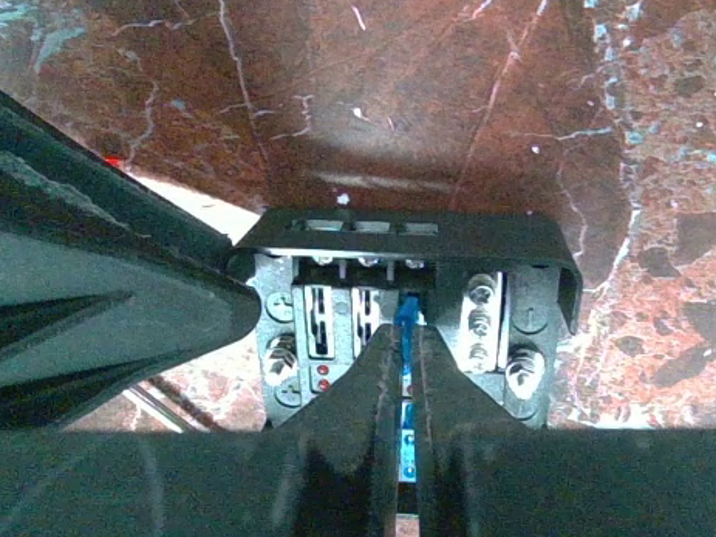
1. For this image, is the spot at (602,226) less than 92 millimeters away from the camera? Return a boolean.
false
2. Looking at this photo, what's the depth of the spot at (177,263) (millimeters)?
123 millimeters
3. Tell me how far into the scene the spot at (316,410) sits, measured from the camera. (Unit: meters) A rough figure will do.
0.09 meters
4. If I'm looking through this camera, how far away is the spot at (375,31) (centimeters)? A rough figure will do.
15 centimeters
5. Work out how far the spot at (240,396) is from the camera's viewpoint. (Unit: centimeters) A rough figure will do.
21 centimeters
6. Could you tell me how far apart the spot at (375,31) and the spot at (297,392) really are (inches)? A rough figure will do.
4 inches
